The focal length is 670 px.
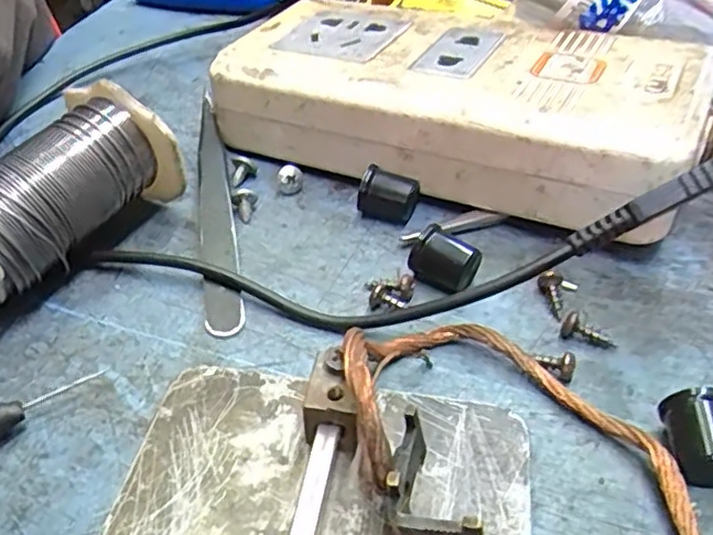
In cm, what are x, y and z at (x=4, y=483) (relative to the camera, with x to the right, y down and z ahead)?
(-7.4, 4.6, 13.9)

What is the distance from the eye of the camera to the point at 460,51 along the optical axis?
207 millimetres

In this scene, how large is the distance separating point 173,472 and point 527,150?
118 mm

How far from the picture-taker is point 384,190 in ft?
0.655

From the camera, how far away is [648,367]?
6.31 inches

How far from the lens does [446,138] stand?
0.618 ft

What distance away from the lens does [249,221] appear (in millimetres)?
205

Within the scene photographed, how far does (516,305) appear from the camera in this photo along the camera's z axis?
176 millimetres

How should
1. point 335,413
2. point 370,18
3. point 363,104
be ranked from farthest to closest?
point 370,18 → point 363,104 → point 335,413

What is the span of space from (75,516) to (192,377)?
0.037 metres

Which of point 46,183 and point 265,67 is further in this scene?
point 265,67

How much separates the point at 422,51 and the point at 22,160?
121 mm

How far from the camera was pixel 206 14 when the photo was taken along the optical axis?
1.085 feet

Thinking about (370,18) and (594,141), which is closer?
(594,141)

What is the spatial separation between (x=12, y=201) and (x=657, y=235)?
0.540ft

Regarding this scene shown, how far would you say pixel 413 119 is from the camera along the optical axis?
190mm

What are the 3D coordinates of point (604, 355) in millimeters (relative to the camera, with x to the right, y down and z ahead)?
(59, 21, 163)

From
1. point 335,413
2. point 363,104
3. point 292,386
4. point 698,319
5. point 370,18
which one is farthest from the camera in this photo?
point 370,18

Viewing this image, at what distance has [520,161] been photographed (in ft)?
0.598

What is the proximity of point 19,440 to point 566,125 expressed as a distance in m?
0.151

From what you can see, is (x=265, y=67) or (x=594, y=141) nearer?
(x=594, y=141)

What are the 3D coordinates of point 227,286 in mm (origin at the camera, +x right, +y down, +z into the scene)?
(-35, 5, 180)

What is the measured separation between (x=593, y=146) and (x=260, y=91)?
101 millimetres
